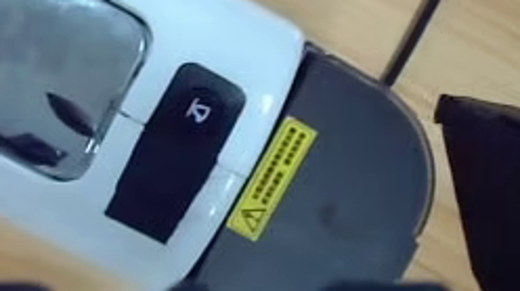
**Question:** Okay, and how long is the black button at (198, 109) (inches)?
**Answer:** 1.8 inches

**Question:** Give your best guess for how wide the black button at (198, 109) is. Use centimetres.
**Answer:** 2.1 centimetres

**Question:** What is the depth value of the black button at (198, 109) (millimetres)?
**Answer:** 166 millimetres

